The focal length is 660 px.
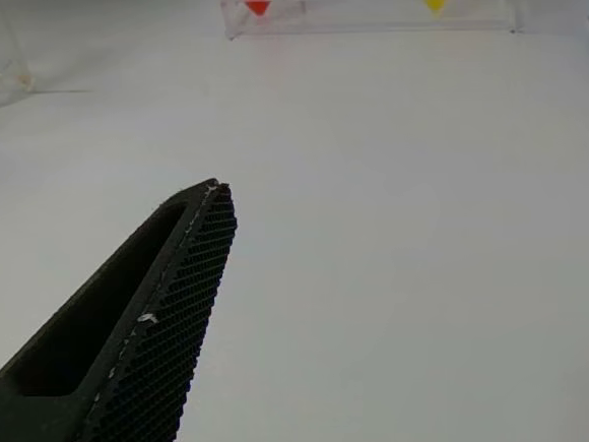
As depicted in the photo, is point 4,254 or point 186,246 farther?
point 4,254

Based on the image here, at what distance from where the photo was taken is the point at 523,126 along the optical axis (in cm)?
39.7

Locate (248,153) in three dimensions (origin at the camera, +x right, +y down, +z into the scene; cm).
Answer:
(-2.6, -4.0, 41.4)

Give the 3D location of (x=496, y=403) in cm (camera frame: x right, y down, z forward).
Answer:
(7.7, 7.1, 24.4)

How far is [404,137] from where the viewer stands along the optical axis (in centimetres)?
40.5

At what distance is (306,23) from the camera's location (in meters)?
0.558

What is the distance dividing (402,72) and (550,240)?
20.7 cm

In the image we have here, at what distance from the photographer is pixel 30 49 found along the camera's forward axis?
1.928ft

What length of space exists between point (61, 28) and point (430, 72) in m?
0.333

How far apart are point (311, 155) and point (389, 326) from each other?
0.489 ft

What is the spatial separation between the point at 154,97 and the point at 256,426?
297mm

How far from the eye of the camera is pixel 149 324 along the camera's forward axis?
0.309ft

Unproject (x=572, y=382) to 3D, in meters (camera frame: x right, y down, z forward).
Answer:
(0.109, 0.064, 0.245)

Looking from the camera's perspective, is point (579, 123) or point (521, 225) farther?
point (579, 123)

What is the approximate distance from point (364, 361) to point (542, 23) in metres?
0.371

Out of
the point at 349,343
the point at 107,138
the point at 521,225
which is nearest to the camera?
the point at 349,343

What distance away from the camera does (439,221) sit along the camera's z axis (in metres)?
0.337

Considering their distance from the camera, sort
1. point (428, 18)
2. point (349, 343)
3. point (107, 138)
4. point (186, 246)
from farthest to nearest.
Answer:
point (428, 18)
point (107, 138)
point (349, 343)
point (186, 246)

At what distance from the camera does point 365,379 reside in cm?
26.6

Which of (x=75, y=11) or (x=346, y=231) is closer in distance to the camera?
(x=346, y=231)

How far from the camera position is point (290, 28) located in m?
0.557

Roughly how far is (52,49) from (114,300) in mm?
528

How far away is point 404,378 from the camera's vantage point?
0.262m
